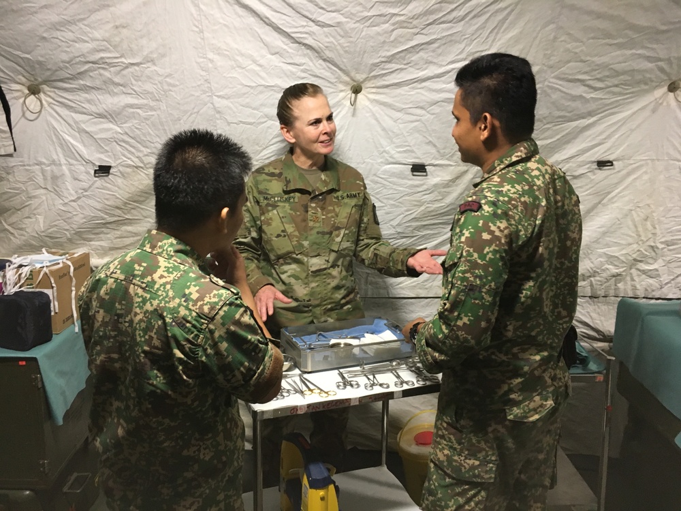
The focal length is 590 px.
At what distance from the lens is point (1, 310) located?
203 centimetres

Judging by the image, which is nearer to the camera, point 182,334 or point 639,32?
point 182,334

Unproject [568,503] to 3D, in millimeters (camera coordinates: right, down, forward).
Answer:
(866, 939, 2219)

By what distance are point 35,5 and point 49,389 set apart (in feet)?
4.70

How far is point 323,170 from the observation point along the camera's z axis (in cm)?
224

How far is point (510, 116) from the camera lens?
56.0 inches

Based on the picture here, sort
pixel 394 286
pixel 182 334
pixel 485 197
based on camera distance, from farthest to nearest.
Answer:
1. pixel 394 286
2. pixel 485 197
3. pixel 182 334

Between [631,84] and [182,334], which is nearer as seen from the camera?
[182,334]

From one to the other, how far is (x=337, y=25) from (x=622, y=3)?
3.76 feet

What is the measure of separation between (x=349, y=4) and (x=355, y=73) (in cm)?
26

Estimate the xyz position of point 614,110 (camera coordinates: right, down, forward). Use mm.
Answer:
(1153, -611, 2461)

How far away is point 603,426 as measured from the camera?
2.10 metres

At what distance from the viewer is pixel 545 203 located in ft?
4.58

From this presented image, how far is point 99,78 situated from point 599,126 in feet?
6.76

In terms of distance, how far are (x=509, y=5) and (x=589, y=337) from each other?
1492mm

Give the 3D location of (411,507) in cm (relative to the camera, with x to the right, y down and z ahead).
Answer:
(24, 84, 195)

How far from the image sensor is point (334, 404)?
1641 mm

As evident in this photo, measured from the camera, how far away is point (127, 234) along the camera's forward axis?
250cm

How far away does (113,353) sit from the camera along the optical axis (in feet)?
3.92

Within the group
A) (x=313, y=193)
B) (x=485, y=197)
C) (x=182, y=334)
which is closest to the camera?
(x=182, y=334)

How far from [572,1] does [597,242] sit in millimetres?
1007

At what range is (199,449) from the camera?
1270 mm
